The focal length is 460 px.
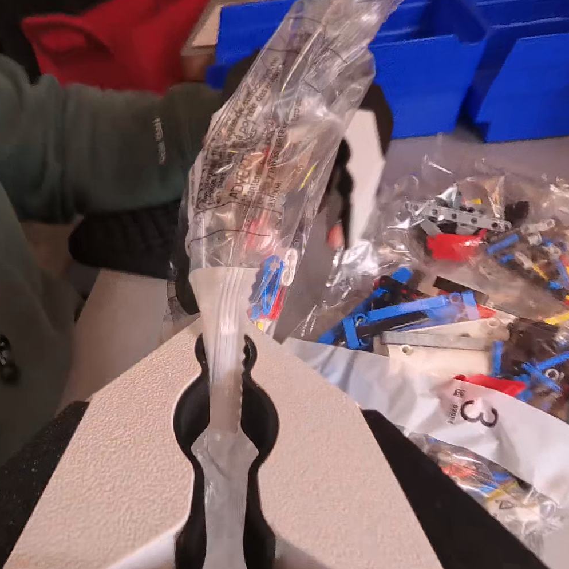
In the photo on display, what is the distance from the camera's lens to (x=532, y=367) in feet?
0.944

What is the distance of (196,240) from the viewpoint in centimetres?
13.0

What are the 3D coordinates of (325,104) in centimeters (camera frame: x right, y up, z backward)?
(1.0, 5.1, -15.2)

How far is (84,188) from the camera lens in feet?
1.502

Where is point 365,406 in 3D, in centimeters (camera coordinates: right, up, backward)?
(4.9, -7.9, -28.7)

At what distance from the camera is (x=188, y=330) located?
11.7cm

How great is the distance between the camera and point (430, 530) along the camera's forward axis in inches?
2.67

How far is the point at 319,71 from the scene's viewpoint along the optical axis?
0.153m

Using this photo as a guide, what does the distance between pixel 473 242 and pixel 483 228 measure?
2.0 centimetres

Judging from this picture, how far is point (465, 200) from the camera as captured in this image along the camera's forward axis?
0.419m

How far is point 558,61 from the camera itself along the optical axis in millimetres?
504

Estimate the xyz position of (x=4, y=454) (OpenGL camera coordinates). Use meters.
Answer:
(-0.184, -0.112, -0.267)

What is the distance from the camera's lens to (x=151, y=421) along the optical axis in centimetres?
8.5
